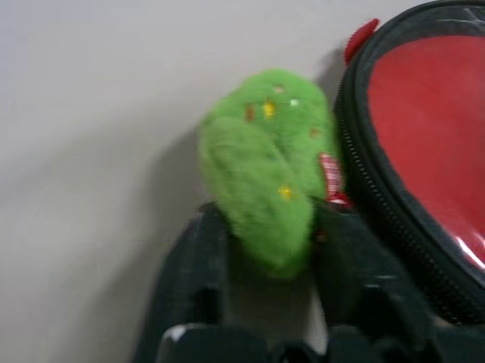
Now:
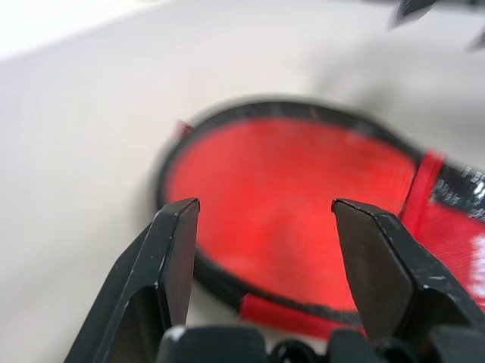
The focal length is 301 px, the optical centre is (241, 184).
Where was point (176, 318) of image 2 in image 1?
on the gripper
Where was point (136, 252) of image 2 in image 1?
on the gripper
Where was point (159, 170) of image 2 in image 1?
[348, 74]
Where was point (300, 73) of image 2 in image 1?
out of view
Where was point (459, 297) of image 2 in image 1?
on the gripper
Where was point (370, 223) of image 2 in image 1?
on the gripper
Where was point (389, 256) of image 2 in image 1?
on the gripper
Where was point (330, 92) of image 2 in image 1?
out of view
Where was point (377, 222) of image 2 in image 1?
on the gripper
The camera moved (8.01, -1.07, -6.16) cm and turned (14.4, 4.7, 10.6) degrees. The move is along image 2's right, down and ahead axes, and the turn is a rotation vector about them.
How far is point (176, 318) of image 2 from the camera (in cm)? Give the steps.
In image 1: it moves with the camera, so can't triangulate
Depth ~ 6.7 cm
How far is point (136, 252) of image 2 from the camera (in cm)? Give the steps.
In image 1: it moves with the camera, so can't triangulate
Depth ~ 6.7 cm
